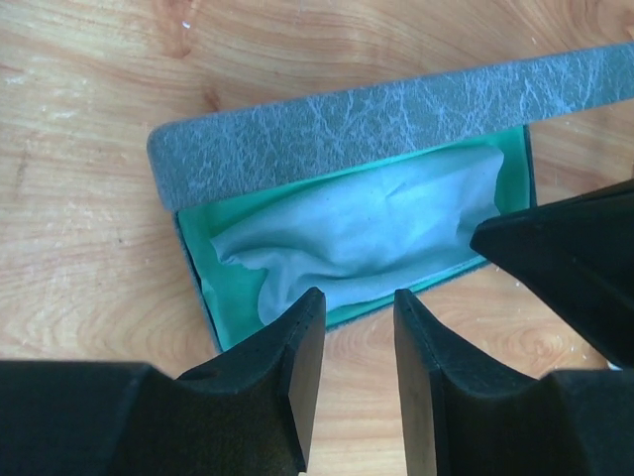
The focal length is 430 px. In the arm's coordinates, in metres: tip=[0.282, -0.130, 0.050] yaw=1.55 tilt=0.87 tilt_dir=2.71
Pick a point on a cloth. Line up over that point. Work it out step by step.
Cloth: at (367, 233)
Where the gripper would land: (327, 279)
Offset right in the picture ~ 0.019 m
Offset up in the picture ~ 0.018 m
Picture right, in the arm's axes = (cos(yaw), sin(yaw)) = (cos(1.55), sin(1.55)) = (0.021, 1.000)
Picture up, in the arm's axes = (-sin(yaw), cos(yaw)) = (-1.000, 0.021)
Move = offset right * picture right + offset up * picture up = 0.019 * (0.021, 1.000) + 0.018 * (-1.000, 0.021) = (-0.018, 0.019) m
Target = tip + move = (0.282, -0.130) + (-0.018, 0.019) = (0.264, -0.111) m
Distance to move = sqrt((-0.018)**2 + 0.019**2) = 0.026 m
Lined up before moving (within 0.02 m)? 0.026 >= 0.02, so no
